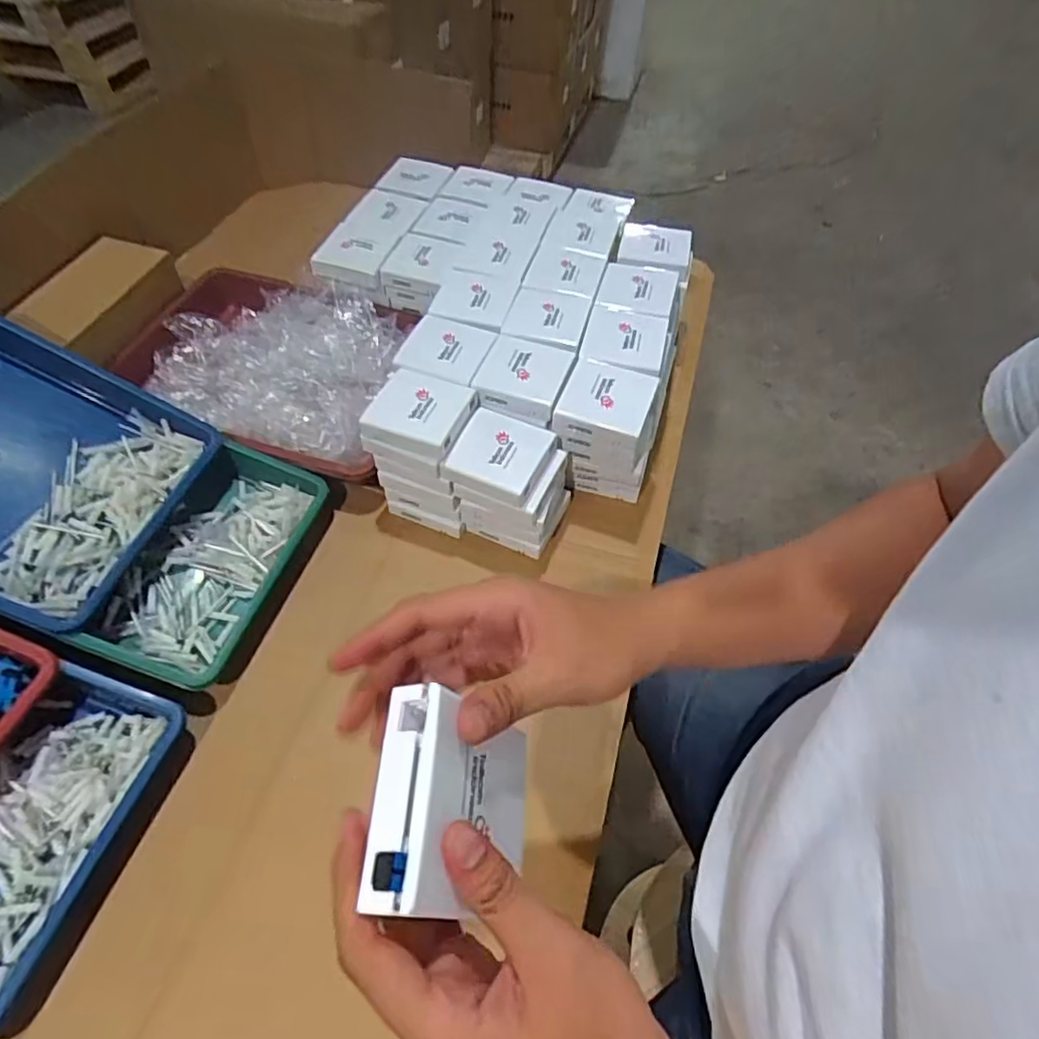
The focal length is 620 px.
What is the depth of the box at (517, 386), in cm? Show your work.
Endpoints: (482, 362), (562, 391)
Actual span ≈ 8.6 cm
Apparent span = √((562 - 482)² + (391 - 362)²) = 85 px
Distance = focal length × actual span / apparent span = 620 × 8.6 / 85 = 62.7 cm
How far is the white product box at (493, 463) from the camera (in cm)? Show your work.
Endpoints: (454, 444), (541, 475)
Actual span ≈ 8.8 cm
Apparent span = √((541 - 454)² + (475 - 444)²) = 92 px
Distance = focal length × actual span / apparent span = 620 × 8.8 / 92 = 59.3 cm
